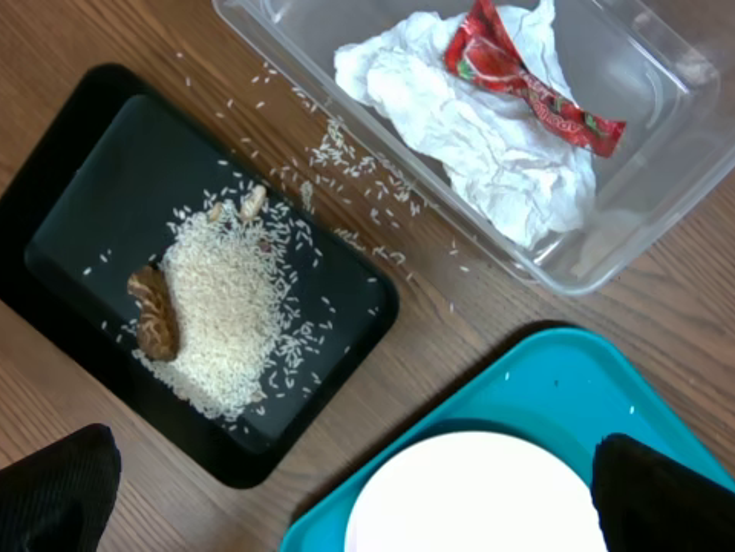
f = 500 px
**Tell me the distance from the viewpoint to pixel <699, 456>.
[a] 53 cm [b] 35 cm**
b

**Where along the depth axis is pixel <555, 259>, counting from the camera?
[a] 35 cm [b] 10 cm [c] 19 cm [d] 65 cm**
a

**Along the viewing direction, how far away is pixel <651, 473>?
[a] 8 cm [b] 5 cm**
a

